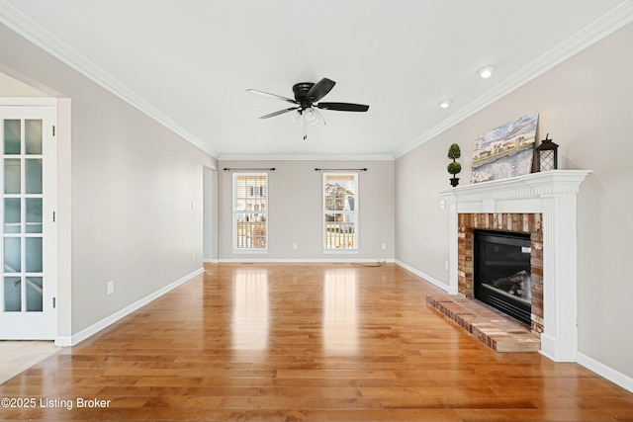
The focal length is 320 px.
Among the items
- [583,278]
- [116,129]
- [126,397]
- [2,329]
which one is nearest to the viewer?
[126,397]

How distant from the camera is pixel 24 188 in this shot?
9.52 feet

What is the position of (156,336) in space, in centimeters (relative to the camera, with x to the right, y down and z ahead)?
(-153, 120, 308)

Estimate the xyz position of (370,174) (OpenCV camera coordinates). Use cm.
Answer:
(127, -86, 759)

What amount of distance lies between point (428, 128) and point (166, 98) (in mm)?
3838

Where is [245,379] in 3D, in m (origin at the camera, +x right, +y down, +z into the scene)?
(-0.50, 1.20, 2.28)

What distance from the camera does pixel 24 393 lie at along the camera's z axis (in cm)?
211

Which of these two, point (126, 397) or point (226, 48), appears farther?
point (226, 48)

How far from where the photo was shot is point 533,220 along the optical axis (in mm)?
2846

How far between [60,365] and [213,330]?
1.20m

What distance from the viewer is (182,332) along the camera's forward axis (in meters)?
3.19

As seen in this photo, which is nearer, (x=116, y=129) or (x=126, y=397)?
(x=126, y=397)

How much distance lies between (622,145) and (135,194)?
4610 mm

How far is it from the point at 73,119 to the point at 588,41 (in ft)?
13.9

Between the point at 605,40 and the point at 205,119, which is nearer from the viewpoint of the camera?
the point at 605,40

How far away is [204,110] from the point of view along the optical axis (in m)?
4.26

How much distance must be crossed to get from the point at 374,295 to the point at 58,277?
11.8ft

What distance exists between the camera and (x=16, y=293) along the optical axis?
9.51ft

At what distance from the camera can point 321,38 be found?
249 centimetres

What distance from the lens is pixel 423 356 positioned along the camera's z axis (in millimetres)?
2639

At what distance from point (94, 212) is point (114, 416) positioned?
199 centimetres

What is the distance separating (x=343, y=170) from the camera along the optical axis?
299 inches

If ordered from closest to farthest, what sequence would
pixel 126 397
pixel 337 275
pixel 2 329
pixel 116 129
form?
pixel 126 397 → pixel 2 329 → pixel 116 129 → pixel 337 275
